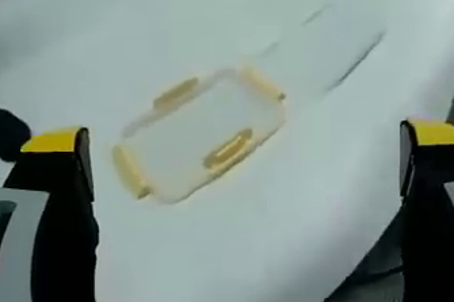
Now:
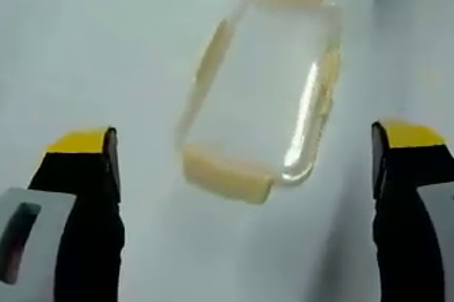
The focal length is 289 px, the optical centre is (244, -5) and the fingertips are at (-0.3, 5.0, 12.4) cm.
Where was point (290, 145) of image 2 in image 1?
[178, 178]
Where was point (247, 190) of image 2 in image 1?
[134, 186]
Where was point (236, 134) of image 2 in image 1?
[155, 152]
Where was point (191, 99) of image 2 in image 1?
[143, 118]
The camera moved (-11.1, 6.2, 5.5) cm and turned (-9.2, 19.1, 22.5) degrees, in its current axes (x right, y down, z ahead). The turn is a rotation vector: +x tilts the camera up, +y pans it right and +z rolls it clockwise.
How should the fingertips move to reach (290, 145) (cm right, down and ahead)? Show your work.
Match in image 1: (178, 178)
Lens distortion: significant, but it mostly cancels in the depth
With the camera's turn undone = (178, 178) rotated by (9.2, -19.1, -22.5) degrees = (150, 162)
Disparity in x = 150 − 290 = -140 px
Pixels from centre = 150 − 244 = -94 px
Depth = (focal length × move right − pixels from centre × move ahead) ÷ disparity = (289 × (-11.1) − (-94) × 5.5) ÷ (-140) = (-3207.9 − (-517)) ÷ (-140) = -2690.9 ÷ (-140) = 19.2 cm
Right of the camera ≈ 3.4 cm
Down from the camera ≈ 11.2 cm
Offset = (right, down, depth) − fingertips = (3.4, 11.2, 19.2) − (-0.3, 5.0, 12.4) = (3.7, 6.2, 6.8) cm
If I closed now, would that point be between the fingertips? no
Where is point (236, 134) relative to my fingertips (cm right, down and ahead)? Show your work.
Match in image 1: (155, 152)
Lens distortion: significant, but it mostly cancels in the depth
With the camera's turn undone = (155, 152) rotated by (9.2, -19.1, -22.5) degrees = (116, 154)
Disparity in x = 116 − 236 = -120 px
Pixels from centre = 116 − 244 = -128 px
Depth = (focal length × move right − pixels from centre × move ahead) ÷ disparity = (289 × (-11.1) − (-128) × 5.5) ÷ (-120) = (-3207.9 − (-704)) ÷ (-120) = -2503.9 ÷ (-120) = 20.9 cm
Right of the camera ≈ -0.6 cm
Down from the camera ≈ 11.0 cm
Offset = (right, down, depth) − fingertips = (-0.6, 11.0, 20.9) − (-0.3, 5.0, 12.4) = (-0.3, 6.0, 8.5) cm
If I closed now, would that point be between the fingertips? no
